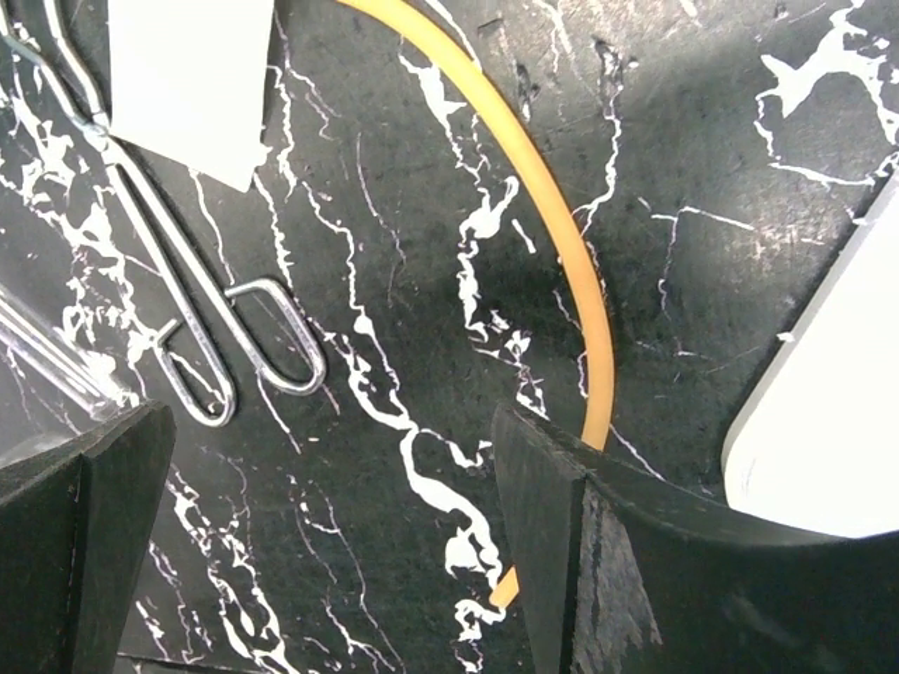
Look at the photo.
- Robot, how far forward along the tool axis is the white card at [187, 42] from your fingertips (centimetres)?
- about 11.5 cm
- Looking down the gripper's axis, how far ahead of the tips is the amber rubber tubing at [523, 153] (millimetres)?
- about 63 mm
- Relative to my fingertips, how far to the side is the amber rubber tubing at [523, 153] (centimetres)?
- 5.3 cm right
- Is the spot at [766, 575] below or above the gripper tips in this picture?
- below
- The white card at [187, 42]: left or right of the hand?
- left
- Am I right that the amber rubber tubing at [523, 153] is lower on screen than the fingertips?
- no
